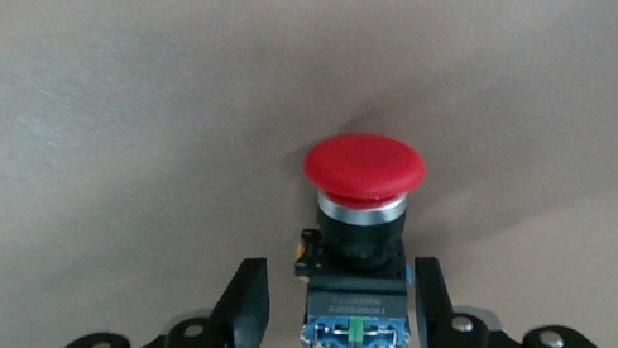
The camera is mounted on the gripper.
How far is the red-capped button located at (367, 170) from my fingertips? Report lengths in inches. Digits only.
1.6

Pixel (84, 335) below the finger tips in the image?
yes

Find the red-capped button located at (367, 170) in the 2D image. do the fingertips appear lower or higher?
lower

